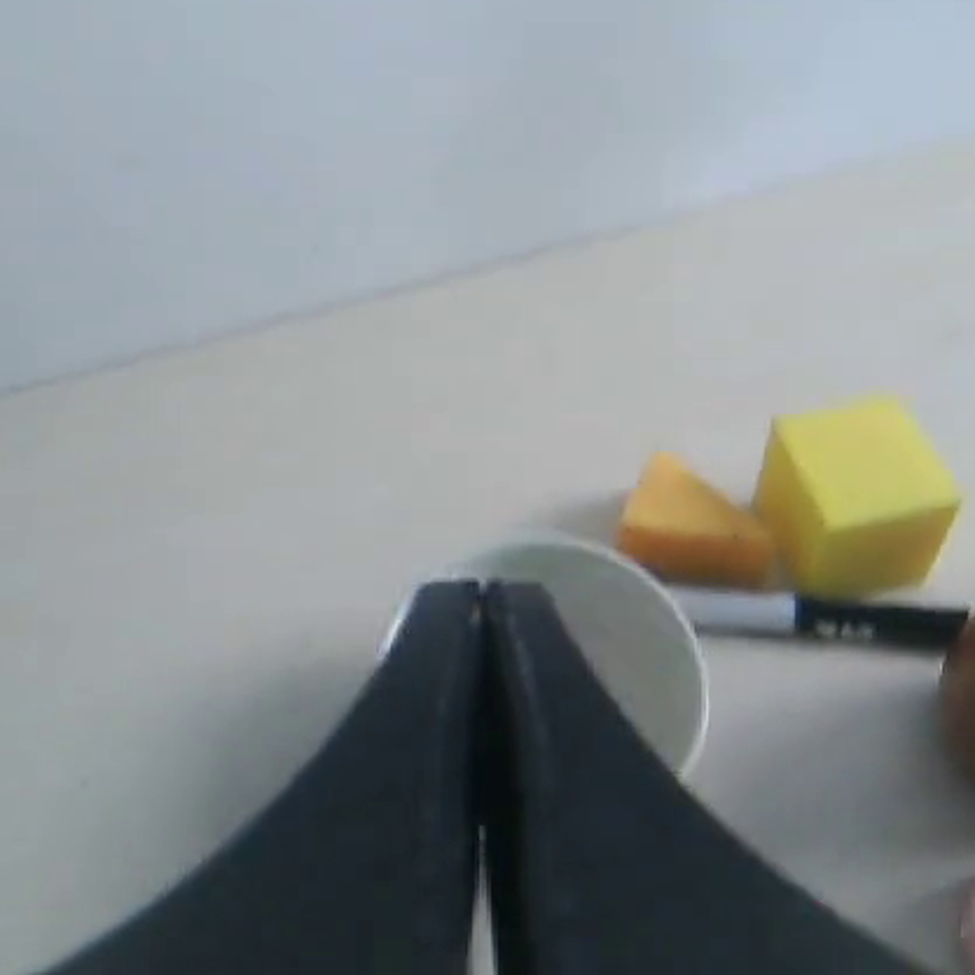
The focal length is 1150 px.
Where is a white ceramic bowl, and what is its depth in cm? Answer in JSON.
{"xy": [634, 634], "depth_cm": 47.7}
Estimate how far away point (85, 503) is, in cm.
57.0
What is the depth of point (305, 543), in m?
0.55
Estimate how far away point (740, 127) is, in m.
0.68
